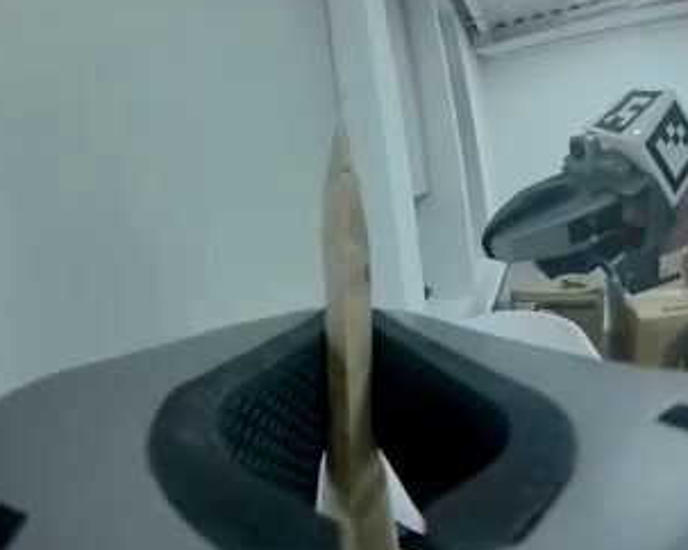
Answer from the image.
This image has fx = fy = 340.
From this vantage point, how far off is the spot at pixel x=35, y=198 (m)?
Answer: 0.407 metres
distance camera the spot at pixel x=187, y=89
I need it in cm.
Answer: 60.2 centimetres
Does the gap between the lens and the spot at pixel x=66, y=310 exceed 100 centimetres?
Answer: no
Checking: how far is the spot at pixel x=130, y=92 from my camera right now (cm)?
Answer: 50.1 centimetres
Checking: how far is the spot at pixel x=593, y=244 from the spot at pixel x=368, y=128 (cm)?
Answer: 98.3 centimetres
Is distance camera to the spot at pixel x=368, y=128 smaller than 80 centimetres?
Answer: no
